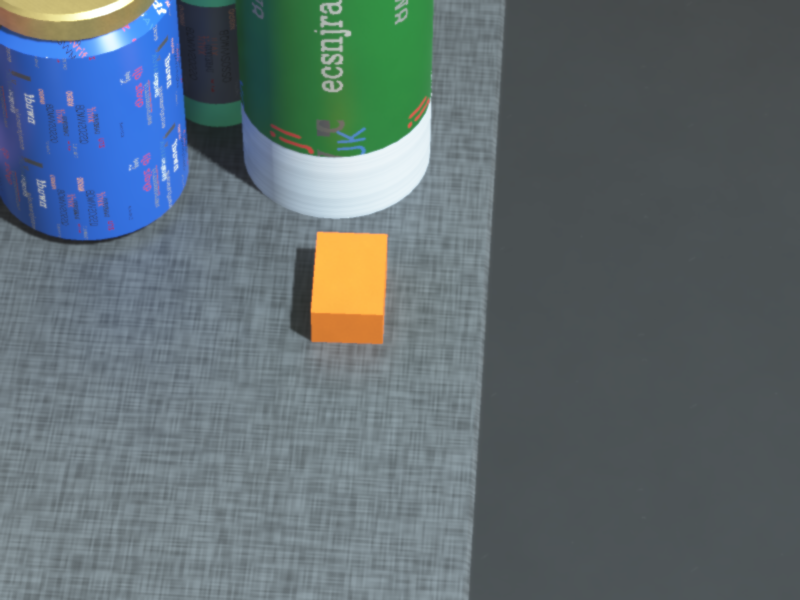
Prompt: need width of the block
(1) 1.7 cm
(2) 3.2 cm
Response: 2

